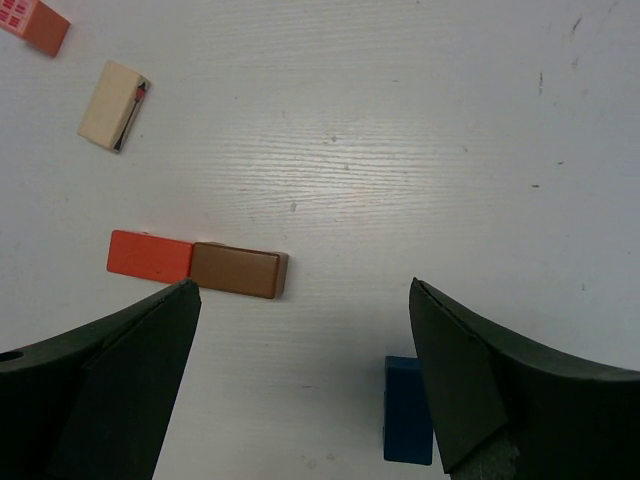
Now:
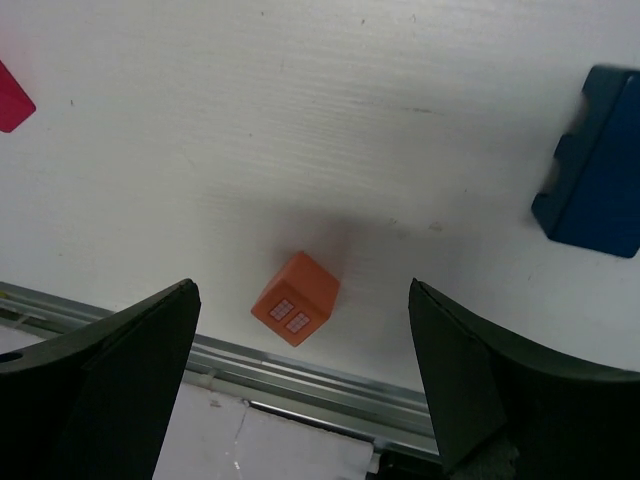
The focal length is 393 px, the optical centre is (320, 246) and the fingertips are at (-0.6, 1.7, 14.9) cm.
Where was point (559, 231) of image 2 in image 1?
[387, 451]
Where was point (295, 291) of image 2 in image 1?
out of view
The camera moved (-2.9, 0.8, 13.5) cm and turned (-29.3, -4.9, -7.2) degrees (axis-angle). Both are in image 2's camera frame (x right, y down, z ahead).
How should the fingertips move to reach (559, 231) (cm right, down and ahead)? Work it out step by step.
Match in image 1: (387, 451)
Lens distortion: small
Corrected for the turn = (387, 451) rotated by (29.3, 4.9, 7.2) degrees = (401, 243)
Disparity in x = 401 - 559 = -158 px
Pixels from centre = 401 - 320 = 81 px
Depth = (focal length * move right - pixels from centre * move ahead) / disparity = (393 * (-2.9) - 81 * 13.5) / (-158) = (-1139.7 - 1093.5) / (-158) = -2233.2 / (-158) = 14.1 cm
Right of the camera = (x - centre x) * depth / focal length = (559 - 320) * 14.1 / 393 = 8.6 cm
Down from the camera = (y - centre y) * depth / focal length = (231 - 246) * 14.1 / 393 = -0.5 cm
From the fingertips = (right, down, depth) - fingertips = (8.6, -0.5, 14.1) - (-0.6, 1.7, 14.9) = (9.2, -2.2, -0.8) cm
Would closing now pinch that exact spot? no
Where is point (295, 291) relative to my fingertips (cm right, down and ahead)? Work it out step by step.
Match in image 1: out of view, so can't triangulate
Depth by eye ~ 18.0 cm
Right of the camera = (x - centre x) * depth / focal length = (295 - 320) * 18.0 / 393 = -1.1 cm
Down from the camera = (y - centre y) * depth / focal length = (291 - 246) * 18.0 / 393 = 2.1 cm
From the fingertips = (right, down, depth) - fingertips = (-1.1, 2.1, 18.0) - (-0.6, 1.7, 14.9) = (-0.5, 0.4, 3.1) cm
Would closing now pinch that exact spot? no
